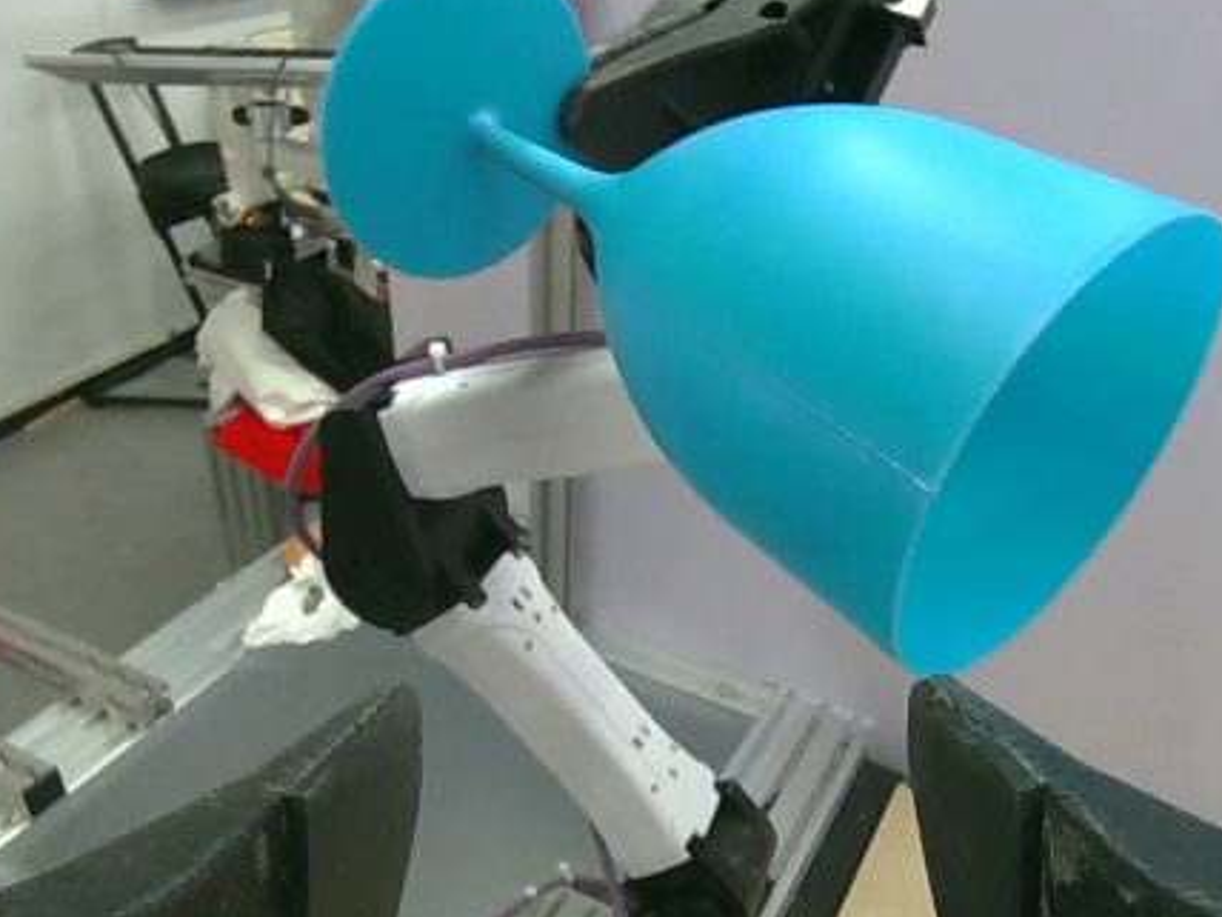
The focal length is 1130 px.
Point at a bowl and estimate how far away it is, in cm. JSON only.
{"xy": [880, 304], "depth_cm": 15.1}
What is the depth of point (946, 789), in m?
0.130
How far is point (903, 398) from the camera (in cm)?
14.6
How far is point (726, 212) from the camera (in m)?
0.174
